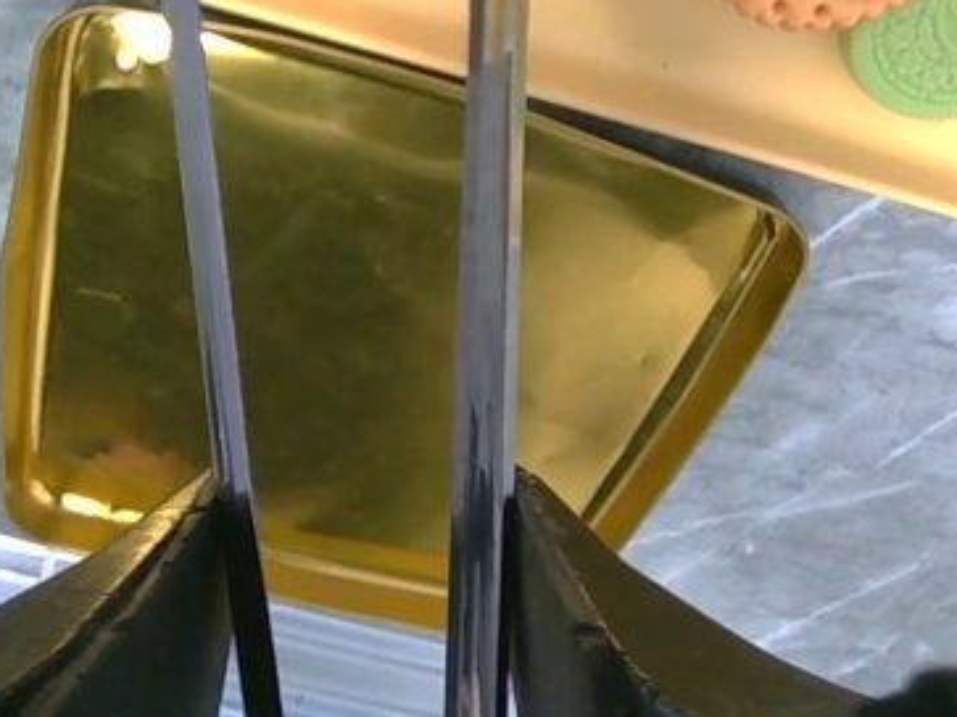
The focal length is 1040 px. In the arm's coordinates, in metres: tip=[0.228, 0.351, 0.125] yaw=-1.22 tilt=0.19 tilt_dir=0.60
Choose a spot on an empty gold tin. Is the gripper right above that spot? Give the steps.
Empty gold tin: at (386, 346)
Where the gripper would land: (408, 142)
Error right in the picture ≈ -0.007 m
Error up in the picture ≈ -0.059 m
Picture right, in the arm's axes = (cos(yaw), sin(yaw)) = (cos(-1.22), sin(-1.22)) = (0.344, -0.939)
Picture up, in the arm's axes = (-sin(yaw), cos(yaw)) = (0.939, 0.344)
Move = error right × picture right + error up × picture up = -0.007 × (0.344, -0.939) + (-0.059) × (0.939, 0.344) = (-0.058, -0.014) m
Target = tip + move = (0.228, 0.351) + (-0.058, -0.014) = (0.170, 0.337) m
Distance to move = √((-0.058)² + (-0.014)²) = 0.060 m
Lined up (within 0.02 m)? 0.060 ≥ 0.02, so no
